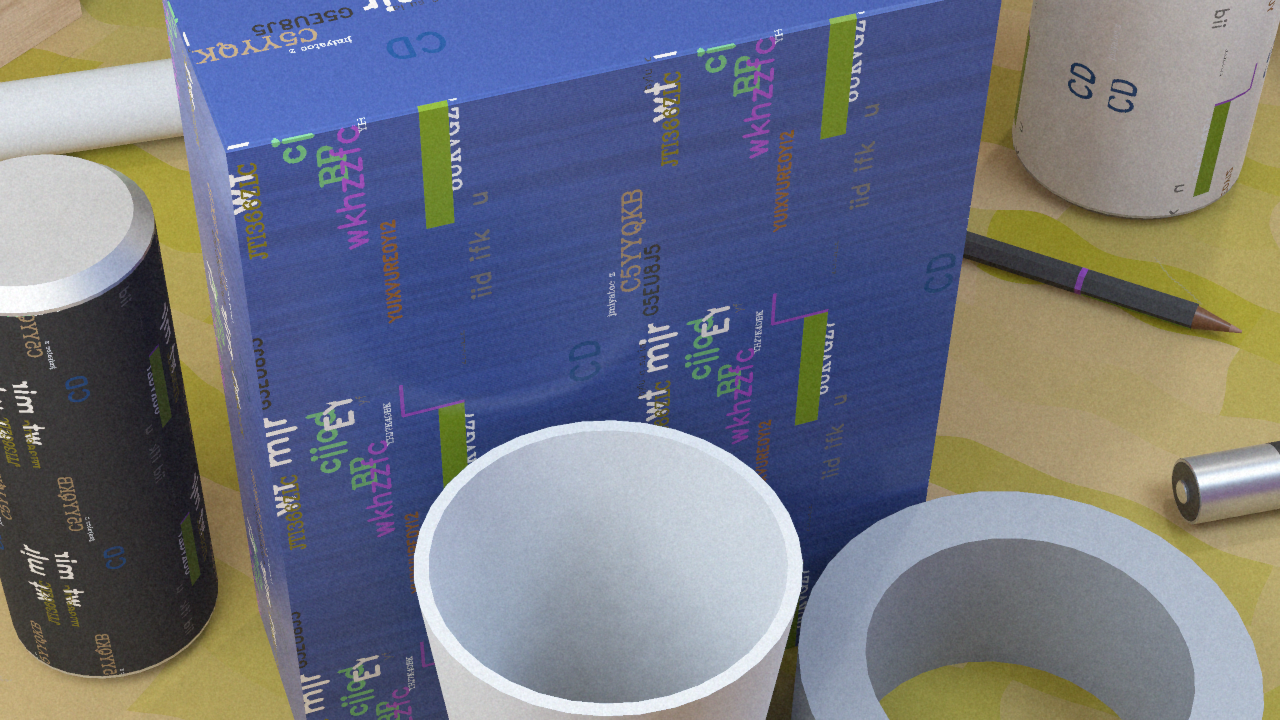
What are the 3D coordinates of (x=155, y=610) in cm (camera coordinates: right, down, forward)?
(-12.0, 6.2, 56.6)

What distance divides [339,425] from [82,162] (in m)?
0.096

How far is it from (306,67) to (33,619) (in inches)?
7.73

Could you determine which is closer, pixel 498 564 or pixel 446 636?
pixel 446 636

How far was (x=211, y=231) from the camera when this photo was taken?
1.571 feet

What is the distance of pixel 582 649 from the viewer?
53.4 centimetres

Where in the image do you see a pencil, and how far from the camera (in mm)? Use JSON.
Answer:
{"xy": [1092, 284], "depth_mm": 685}

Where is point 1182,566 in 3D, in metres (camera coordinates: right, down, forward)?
(0.131, 0.050, 0.550)

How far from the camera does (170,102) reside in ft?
2.364

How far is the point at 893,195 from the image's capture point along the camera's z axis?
49.1 cm

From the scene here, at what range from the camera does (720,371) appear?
1.669 ft

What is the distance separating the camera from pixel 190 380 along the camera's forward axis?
65.9 centimetres

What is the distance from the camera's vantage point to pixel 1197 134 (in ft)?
2.263

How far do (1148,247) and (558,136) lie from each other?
31.4 cm

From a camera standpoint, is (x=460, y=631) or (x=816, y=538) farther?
(x=816, y=538)

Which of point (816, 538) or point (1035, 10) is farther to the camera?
point (1035, 10)

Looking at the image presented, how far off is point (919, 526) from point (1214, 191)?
21.3 cm

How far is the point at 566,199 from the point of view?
1.501 feet
